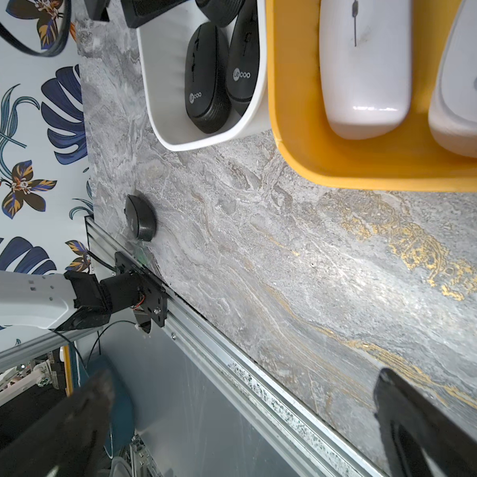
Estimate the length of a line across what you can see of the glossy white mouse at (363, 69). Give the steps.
True size ≈ 5.4 cm
Edges: (320, 69), (411, 69)
Apparent size = 411 − 320 = 91 px
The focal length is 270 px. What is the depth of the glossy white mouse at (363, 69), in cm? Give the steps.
Distance = focal length × true size ÷ apparent size = 270 × 5.4 ÷ 91 = 16.0 cm
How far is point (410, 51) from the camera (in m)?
0.15
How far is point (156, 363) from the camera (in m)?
0.54
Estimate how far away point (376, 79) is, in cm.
15.9
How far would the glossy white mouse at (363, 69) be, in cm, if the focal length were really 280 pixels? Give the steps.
Distance = focal length × true size ÷ apparent size = 280 × 5.4 ÷ 91 = 16.6 cm
